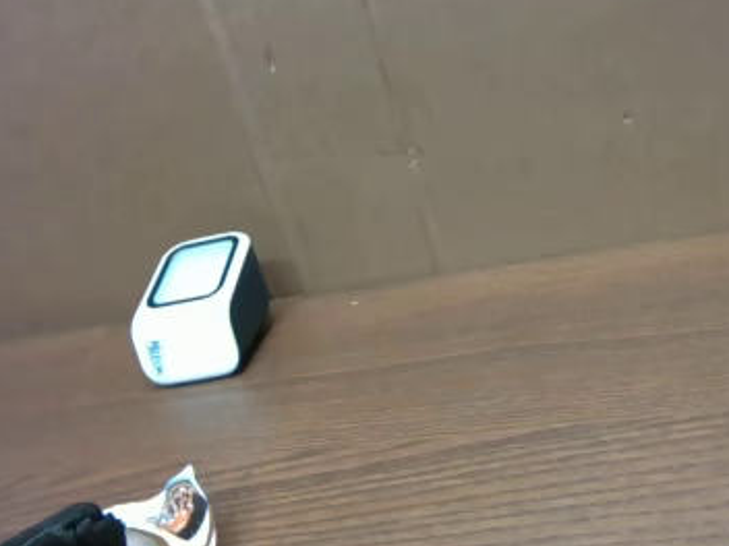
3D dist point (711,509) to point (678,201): 0.335 meters
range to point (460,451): 0.397 meters
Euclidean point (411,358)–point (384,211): 0.180 meters
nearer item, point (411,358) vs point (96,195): point (411,358)
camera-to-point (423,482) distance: 0.382 meters
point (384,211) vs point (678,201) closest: point (678,201)
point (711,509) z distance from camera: 0.296 meters
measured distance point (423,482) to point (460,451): 0.031 meters
